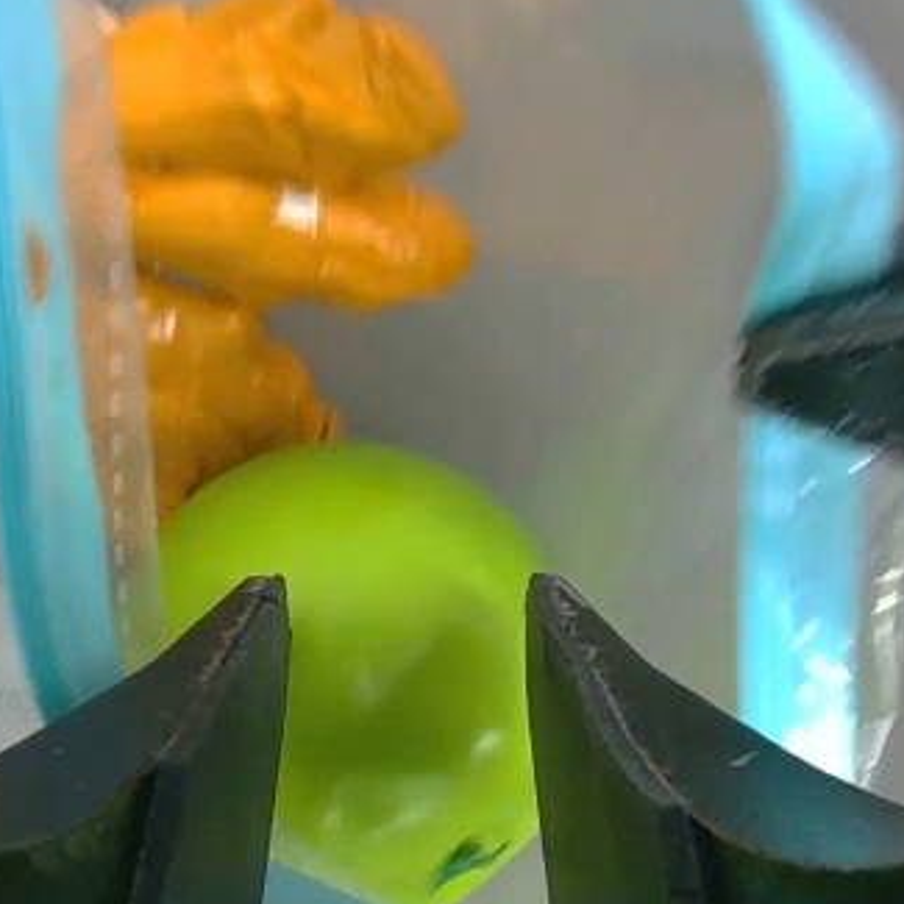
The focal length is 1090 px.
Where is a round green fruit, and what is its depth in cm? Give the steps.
Position in the image: (401, 560)
Opposite edges: (291, 449), (485, 877)
Apparent span = √((485 − 291)² + (877 − 449)²) = 470 px
Physical span ≈ 7.3 cm
Depth = focal length × physical span / apparent span = 1090 × 7.3 / 470 = 16.9 cm
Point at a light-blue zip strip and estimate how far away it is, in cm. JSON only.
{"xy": [1, 129], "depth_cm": 13.2}
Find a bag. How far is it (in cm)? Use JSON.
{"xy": [674, 154], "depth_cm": 27.4}
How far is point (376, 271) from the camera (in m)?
0.17
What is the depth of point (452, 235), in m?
0.18
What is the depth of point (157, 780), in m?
0.08
